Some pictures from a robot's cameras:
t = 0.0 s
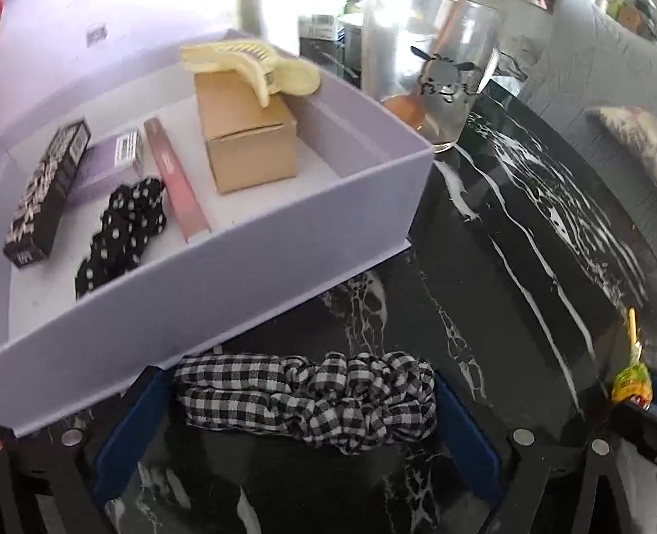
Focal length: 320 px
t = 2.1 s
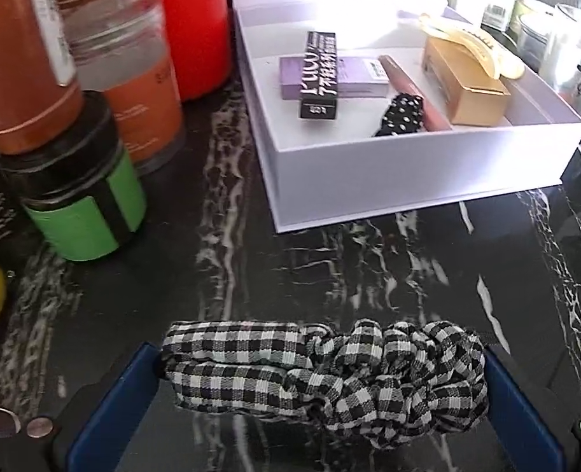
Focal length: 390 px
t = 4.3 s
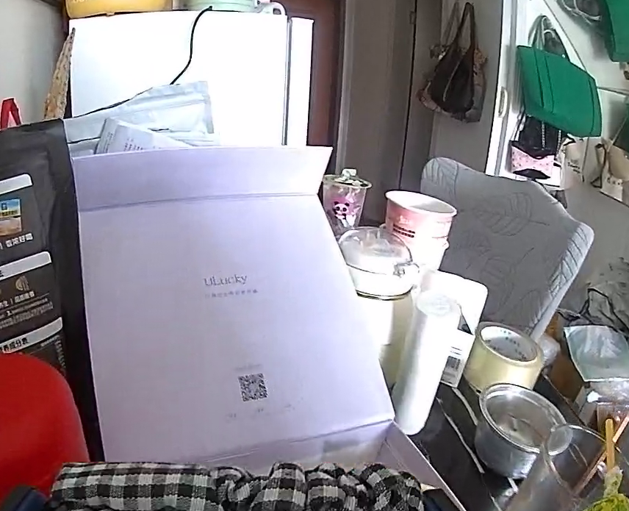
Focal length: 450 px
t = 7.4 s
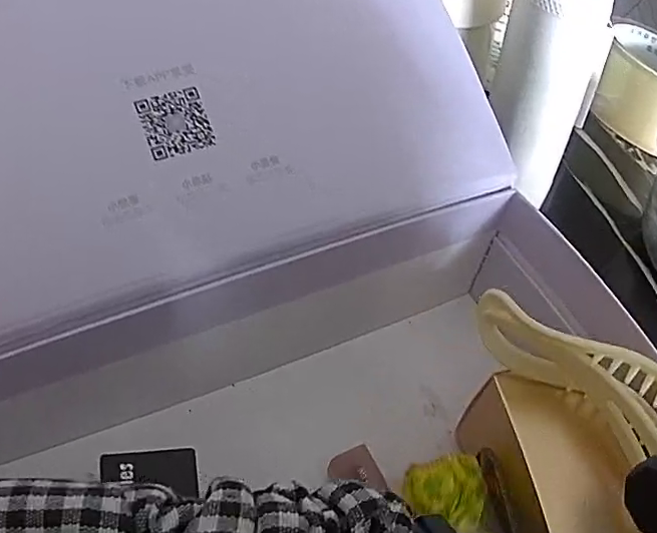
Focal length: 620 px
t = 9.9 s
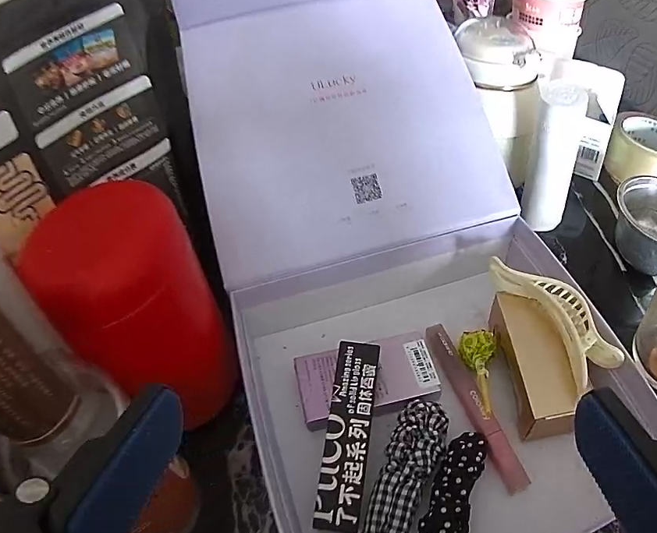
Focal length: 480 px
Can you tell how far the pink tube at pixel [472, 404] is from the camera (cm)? 28.5
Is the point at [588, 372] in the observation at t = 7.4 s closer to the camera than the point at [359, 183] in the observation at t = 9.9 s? Yep
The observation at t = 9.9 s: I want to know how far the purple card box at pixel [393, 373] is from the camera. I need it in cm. 30.7
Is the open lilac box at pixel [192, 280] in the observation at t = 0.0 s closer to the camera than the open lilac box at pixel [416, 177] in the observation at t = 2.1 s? Yep
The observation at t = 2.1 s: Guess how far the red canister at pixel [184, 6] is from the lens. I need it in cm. 24.7
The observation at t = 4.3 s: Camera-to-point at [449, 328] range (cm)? 37.5
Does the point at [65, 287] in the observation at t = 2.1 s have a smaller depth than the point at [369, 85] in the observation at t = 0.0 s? Nope
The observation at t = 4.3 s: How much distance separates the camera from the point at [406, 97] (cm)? 302.5
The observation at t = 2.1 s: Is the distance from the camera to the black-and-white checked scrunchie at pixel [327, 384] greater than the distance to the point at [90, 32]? Nope
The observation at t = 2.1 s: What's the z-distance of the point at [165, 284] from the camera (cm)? 20.7
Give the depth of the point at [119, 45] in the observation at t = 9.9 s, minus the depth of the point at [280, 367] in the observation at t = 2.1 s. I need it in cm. 16.3
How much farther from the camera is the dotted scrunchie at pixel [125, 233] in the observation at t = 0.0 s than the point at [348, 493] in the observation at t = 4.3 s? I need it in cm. 3.2
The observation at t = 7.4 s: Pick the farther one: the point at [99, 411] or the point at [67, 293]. point at [99, 411]
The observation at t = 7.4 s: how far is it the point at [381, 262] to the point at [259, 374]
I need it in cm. 5.7
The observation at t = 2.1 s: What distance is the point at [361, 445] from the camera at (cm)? 15.3
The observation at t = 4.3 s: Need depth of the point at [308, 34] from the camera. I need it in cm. 92.4
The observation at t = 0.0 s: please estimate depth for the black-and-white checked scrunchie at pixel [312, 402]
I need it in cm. 9.9
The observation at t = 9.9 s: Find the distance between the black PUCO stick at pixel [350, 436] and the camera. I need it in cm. 26.6
